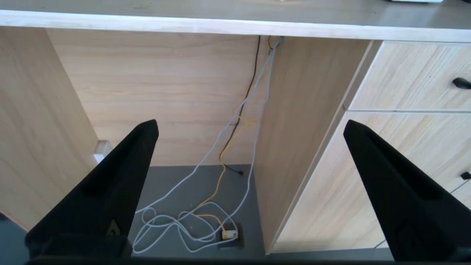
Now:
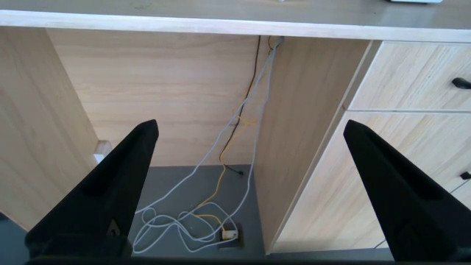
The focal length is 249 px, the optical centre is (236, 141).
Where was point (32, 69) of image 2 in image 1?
[32, 69]
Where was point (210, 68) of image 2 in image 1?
[210, 67]
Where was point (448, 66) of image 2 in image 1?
[449, 66]
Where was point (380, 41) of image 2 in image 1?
[381, 41]
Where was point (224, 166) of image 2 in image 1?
[224, 166]
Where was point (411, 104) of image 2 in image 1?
[411, 104]
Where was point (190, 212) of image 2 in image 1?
[190, 212]
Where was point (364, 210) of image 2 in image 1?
[364, 210]
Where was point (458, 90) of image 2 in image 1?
[459, 90]
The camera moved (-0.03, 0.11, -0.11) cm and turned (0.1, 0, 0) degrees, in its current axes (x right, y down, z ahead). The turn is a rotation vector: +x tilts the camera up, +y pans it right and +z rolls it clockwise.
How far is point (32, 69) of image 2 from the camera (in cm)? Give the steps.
In image 1: (32, 69)
Lens distortion: small
With the camera's turn undone = (32, 69) rotated by (-0.1, 0, 0) degrees = (32, 69)
Parallax in x = 32 − 32 = 0 px, too small to triangulate
Estimated depth ≈ 71.0 cm
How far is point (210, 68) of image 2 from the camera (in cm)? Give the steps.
In image 1: (210, 67)
Lens distortion: small
With the camera's turn undone = (210, 67) rotated by (-0.1, 0, 0) degrees = (210, 67)
Parallax in y = 67 − 68 = -1 px, too small to triangulate
Estimated depth ≈ 87.7 cm
